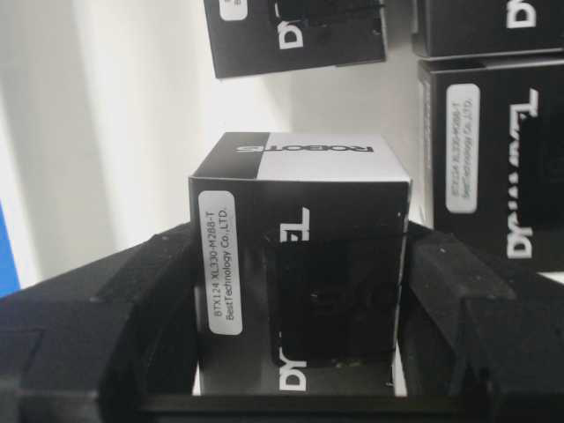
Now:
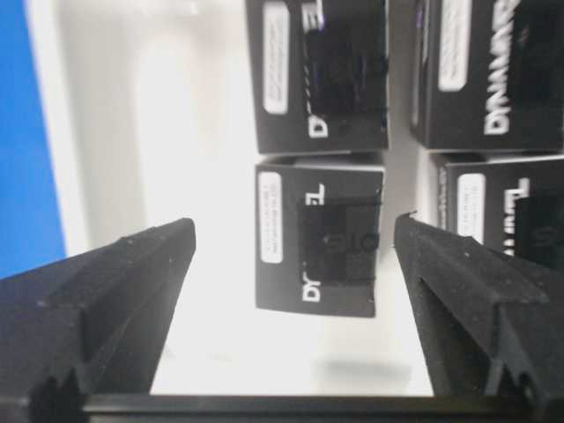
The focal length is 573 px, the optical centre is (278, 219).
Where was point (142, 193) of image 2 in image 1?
[98, 143]
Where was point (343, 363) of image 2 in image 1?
hidden
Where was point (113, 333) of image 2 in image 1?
on the gripper
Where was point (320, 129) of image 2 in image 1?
[293, 38]
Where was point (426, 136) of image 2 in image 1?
[428, 38]
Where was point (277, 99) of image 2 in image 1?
[235, 1]
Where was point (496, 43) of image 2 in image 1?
out of view
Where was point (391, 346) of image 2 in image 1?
hidden
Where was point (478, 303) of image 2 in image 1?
on the gripper
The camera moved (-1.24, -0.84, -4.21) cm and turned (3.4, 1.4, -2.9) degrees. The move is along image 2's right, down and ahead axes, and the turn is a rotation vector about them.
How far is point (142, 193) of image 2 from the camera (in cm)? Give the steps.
Match in image 1: (98, 143)
Lens distortion: small
With the camera's turn undone = (98, 143) rotated by (-3.4, -1.4, 2.9) degrees = (87, 168)
Shift in x = 87 - 142 = -55 px
Pixels from centre = 87 - 278 = -191 px
Depth = (focal length * move right - pixels from centre * move ahead) / shift = (573 * (-1.24) - (-191) * (-4.21)) / (-55) = (-710.52 - 804.11) / (-55) = -1514.63 / (-55) = 27.5 cm
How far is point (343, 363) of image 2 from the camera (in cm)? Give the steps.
Match in image 1: hidden, so can't triangulate
Estimated depth ≈ 28.3 cm
